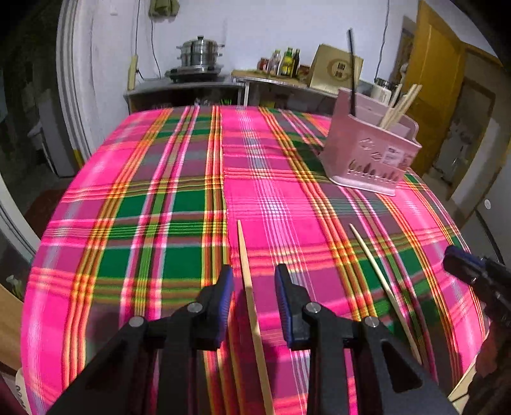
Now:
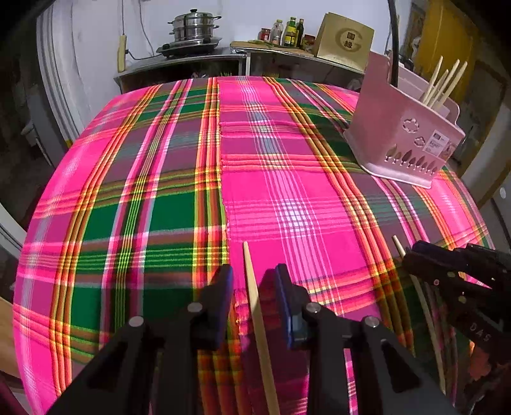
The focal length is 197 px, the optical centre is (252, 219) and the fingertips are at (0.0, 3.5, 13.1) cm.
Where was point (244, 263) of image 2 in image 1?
[238, 232]
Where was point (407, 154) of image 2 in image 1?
[366, 167]
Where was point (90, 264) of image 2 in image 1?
[122, 233]
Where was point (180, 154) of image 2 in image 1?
[193, 165]
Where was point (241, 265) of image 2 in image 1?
[235, 234]
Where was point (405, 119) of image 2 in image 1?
[360, 139]
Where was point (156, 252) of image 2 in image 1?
[177, 224]
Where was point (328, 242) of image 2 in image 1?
[297, 224]
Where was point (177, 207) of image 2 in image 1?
[192, 198]
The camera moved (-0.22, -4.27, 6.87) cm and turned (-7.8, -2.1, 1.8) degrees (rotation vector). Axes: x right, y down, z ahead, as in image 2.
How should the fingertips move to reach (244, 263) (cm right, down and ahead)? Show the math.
Match in image 1: (238, 232)
Lens distortion: small
Corrected for the turn = (238, 232) rotated by (7.8, 2.1, -1.8) degrees = (245, 205)
Parallax in y = 205 - 263 = -58 px
Pixels from centre = 205 - 219 = -14 px
Depth = (focal length * move down - pixels from centre * move ahead) / parallax = (197 * (-4.27) - (-14) * 6.87) / (-58) = (-841.19 - (-96.18)) / (-58) = -745.01 / (-58) = 12.8 cm
Right of the camera = (x - centre x) * depth / focal length = (244 - 252) * 12.8 / 197 = -0.5 cm
Down from the camera = (y - centre y) * depth / focal length = (263 - 219) * 12.8 / 197 = 2.9 cm
Offset = (right, down, depth) - fingertips = (-0.5, 2.9, 12.8) - (0.0, 3.5, 13.1) = (-0.5, -0.6, -0.3) cm
Between the fingers? yes
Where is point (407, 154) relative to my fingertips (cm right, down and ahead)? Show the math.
Match in image 1: (366, 167)
Lens distortion: too large to triangulate
Depth by eye ~ 17.2 cm
Right of the camera ~ 18.5 cm
Down from the camera ~ -7.7 cm
Offset = (right, down, depth) - fingertips = (18.5, -7.7, 17.2) - (0.0, 3.5, 13.1) = (18.5, -11.2, 4.1) cm
Between the fingers? no
